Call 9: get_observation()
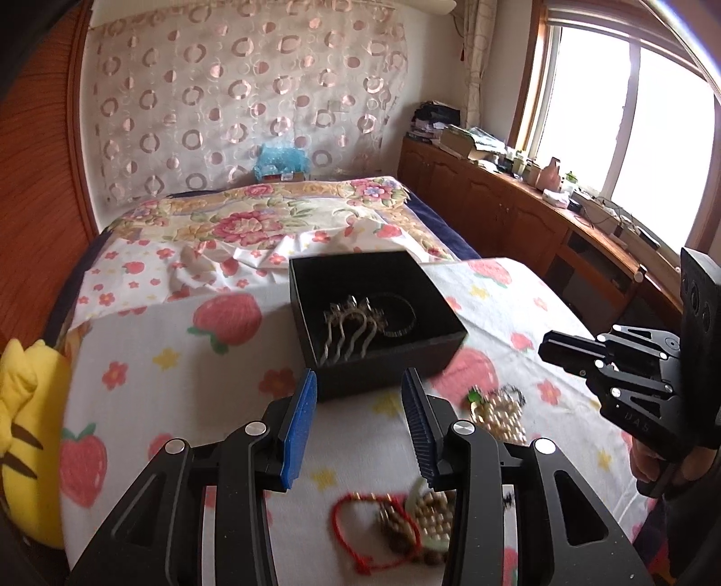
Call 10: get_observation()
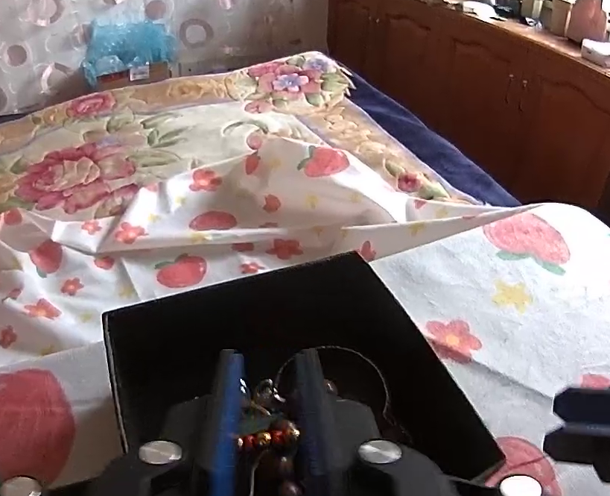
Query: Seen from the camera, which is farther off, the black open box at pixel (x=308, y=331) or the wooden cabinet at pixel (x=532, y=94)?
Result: wooden cabinet
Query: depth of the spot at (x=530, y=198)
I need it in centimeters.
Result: 137.5
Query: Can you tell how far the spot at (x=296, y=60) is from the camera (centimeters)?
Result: 130.8
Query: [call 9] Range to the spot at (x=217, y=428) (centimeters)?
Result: 18.2
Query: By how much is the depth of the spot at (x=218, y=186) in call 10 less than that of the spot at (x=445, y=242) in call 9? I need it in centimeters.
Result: 20.4
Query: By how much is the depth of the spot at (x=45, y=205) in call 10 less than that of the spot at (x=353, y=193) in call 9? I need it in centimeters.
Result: 48.6
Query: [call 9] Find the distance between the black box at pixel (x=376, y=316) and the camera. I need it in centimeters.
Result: 26.5
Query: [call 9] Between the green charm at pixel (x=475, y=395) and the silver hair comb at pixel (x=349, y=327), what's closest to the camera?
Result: green charm
